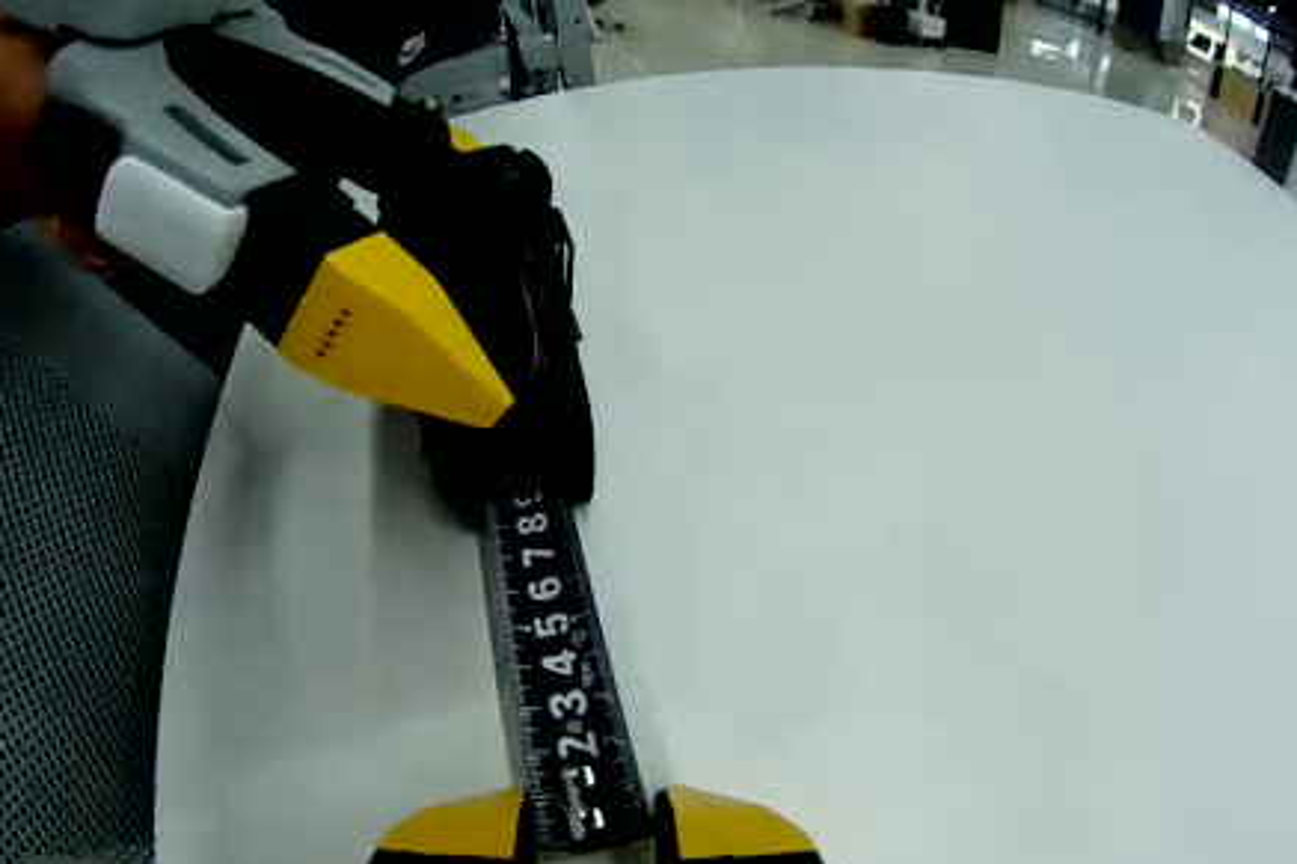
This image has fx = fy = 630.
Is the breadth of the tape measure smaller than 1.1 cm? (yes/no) No
